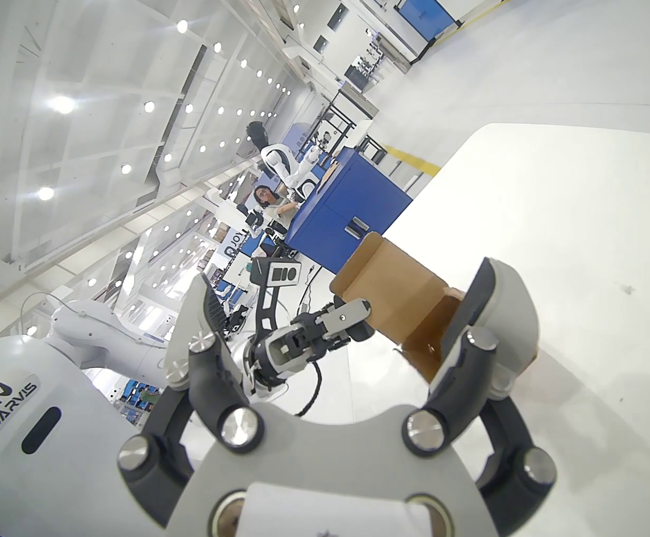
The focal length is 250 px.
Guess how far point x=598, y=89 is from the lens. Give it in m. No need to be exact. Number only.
1.1

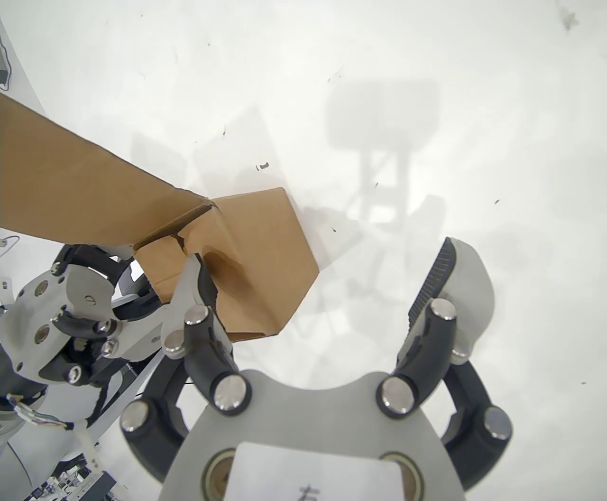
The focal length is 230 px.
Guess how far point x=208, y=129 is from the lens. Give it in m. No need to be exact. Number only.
0.2

